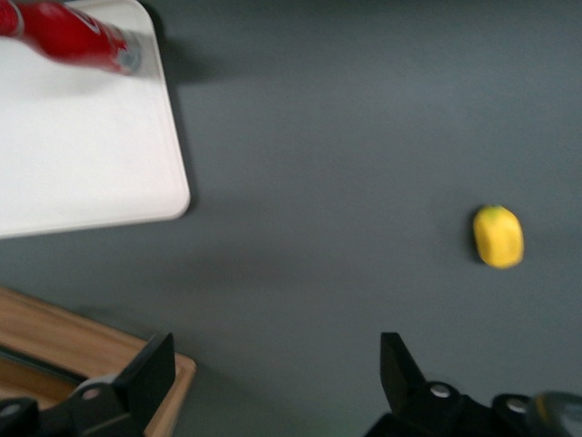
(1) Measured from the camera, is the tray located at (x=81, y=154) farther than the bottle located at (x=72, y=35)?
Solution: yep
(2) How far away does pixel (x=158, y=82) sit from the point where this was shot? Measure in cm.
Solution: I'd estimate 43 centimeters.
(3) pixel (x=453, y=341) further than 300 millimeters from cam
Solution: yep
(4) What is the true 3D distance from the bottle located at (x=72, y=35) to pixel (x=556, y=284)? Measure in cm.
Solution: Just about 64 centimeters.
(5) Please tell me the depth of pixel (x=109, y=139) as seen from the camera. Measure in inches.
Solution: The camera is 18 inches from pixel (x=109, y=139).
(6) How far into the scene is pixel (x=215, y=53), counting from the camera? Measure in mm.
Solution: The depth is 418 millimeters.
